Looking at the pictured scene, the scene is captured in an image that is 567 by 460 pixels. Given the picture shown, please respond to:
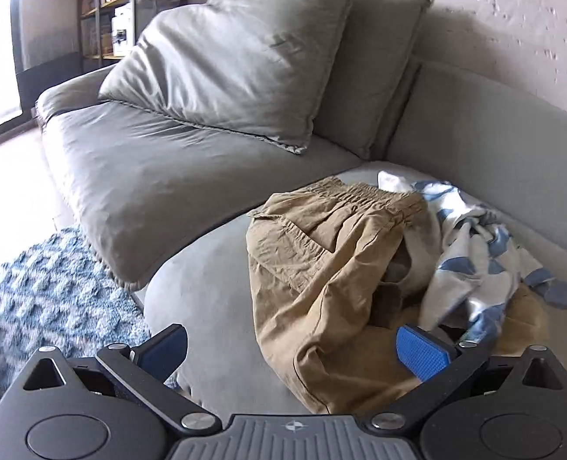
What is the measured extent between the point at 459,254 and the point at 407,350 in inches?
6.04

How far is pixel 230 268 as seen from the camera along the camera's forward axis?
33.8 cm

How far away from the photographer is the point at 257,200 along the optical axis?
0.520 metres

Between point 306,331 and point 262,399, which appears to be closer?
point 306,331

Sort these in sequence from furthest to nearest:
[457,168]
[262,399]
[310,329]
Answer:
[457,168], [262,399], [310,329]

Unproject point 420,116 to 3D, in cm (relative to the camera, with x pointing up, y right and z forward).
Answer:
(26.5, 30.8, 66.7)

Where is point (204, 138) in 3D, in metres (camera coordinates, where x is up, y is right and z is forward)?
(0.194, -0.167, 0.650)

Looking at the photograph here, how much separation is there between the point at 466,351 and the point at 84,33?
2.685 metres

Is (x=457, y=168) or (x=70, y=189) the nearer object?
(x=70, y=189)

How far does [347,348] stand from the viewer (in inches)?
7.91

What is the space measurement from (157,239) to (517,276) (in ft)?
1.476

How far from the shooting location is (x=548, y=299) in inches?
13.37

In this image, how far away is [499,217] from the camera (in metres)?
0.513

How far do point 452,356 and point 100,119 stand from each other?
0.945 metres

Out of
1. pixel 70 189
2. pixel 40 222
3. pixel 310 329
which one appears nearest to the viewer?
pixel 310 329

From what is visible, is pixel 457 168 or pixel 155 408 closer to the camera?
pixel 155 408

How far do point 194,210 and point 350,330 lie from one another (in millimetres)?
331

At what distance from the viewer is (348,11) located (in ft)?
2.004

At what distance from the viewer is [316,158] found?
63.5cm

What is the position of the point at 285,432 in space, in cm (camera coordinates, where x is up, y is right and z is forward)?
(-3.9, 0.0, 5.5)

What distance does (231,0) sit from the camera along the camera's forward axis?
0.735 meters

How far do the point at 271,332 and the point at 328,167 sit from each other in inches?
17.61

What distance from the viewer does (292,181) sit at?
22.41 inches
